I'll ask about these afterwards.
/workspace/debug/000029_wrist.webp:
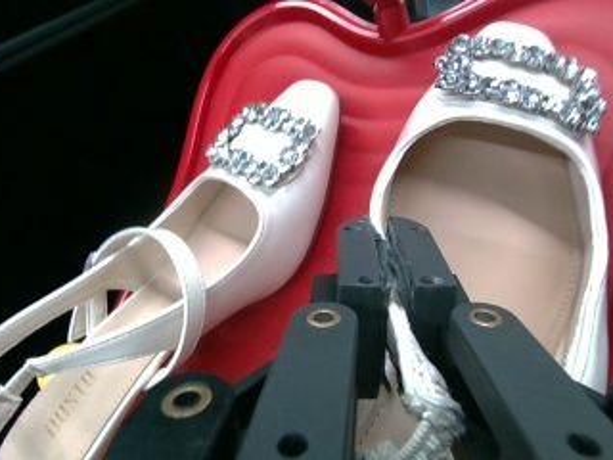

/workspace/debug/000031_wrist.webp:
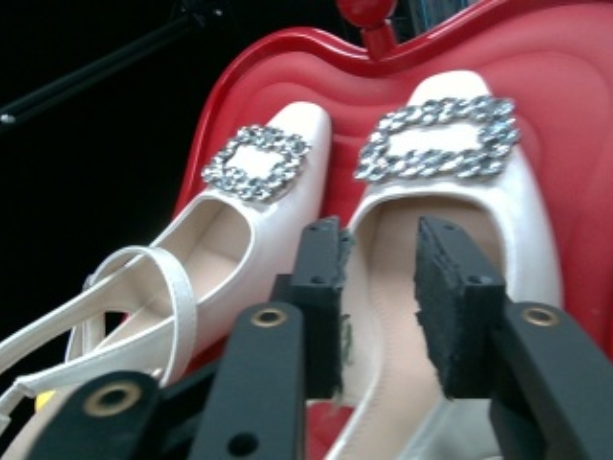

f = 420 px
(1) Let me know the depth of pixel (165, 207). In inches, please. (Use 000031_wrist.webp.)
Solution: Its depth is about 47 inches.
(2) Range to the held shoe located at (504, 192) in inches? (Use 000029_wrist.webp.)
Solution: It's 6 inches away.
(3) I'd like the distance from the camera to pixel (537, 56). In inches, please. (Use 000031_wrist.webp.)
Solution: Close to 7 inches.
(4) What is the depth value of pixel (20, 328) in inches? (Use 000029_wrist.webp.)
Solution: It's about 7 inches away.
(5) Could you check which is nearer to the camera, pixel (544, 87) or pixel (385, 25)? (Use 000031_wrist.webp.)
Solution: Pixel (544, 87) sits closer.
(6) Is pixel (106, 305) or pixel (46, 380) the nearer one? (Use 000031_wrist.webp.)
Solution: Pixel (46, 380).
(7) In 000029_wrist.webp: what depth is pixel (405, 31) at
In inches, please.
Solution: It's 8 inches away.
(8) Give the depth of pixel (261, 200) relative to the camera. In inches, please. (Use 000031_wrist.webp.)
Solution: Somewhere near 8 inches.
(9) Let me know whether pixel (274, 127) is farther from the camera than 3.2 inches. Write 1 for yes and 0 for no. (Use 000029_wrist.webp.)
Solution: 1
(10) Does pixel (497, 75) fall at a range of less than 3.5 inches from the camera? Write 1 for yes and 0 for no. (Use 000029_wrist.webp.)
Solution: 0
